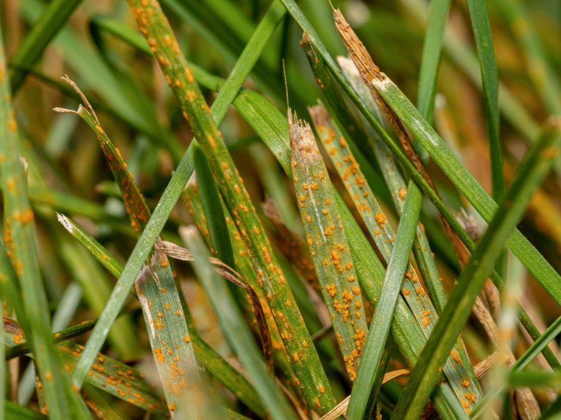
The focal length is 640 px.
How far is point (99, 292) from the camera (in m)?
0.076
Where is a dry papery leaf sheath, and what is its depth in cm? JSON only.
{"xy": [388, 112], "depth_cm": 5.7}
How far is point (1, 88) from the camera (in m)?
0.045
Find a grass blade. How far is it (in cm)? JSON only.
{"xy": [328, 245], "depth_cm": 5.3}
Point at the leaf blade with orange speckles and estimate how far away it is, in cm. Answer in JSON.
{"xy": [386, 245], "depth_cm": 5.6}
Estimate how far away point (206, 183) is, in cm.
5.0
